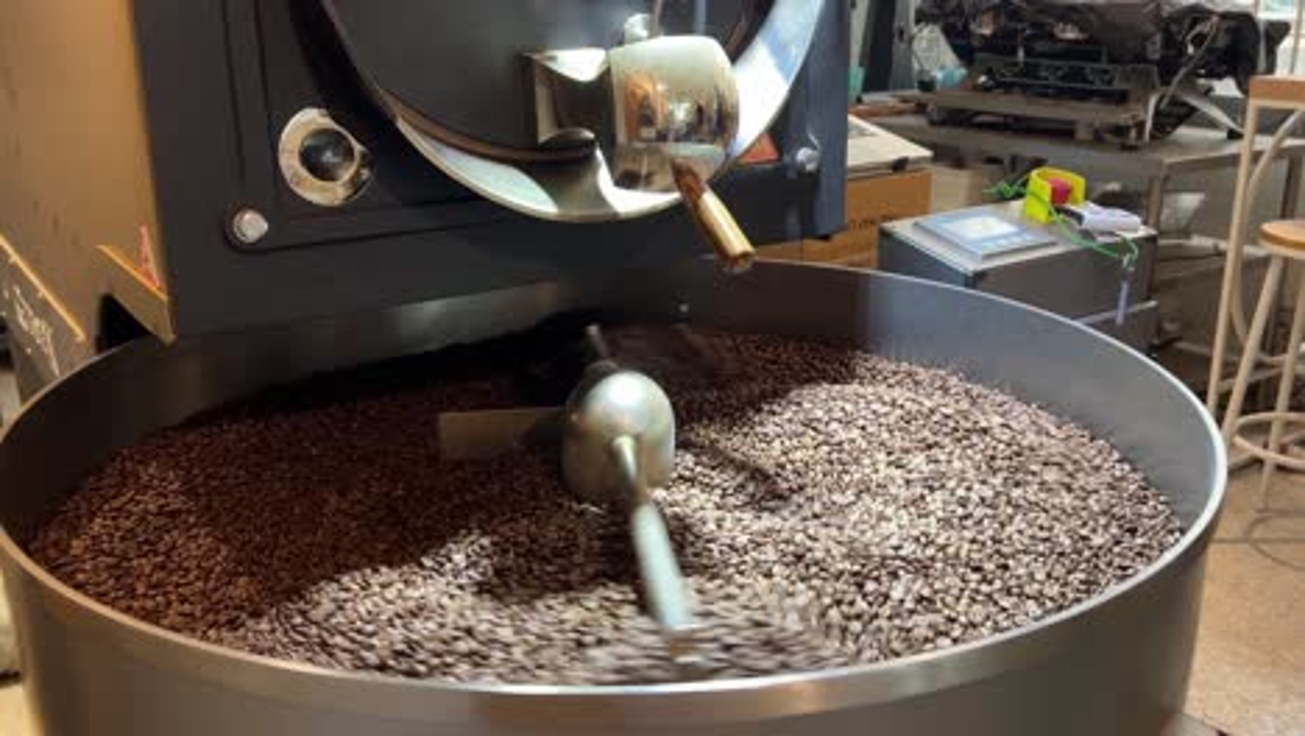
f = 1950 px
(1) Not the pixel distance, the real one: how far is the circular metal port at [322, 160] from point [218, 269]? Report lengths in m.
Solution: around 0.10 m
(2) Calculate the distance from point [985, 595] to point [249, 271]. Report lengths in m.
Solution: around 0.56 m
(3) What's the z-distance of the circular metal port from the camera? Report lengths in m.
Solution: around 1.35 m
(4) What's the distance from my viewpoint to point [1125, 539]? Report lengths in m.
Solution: around 1.43 m
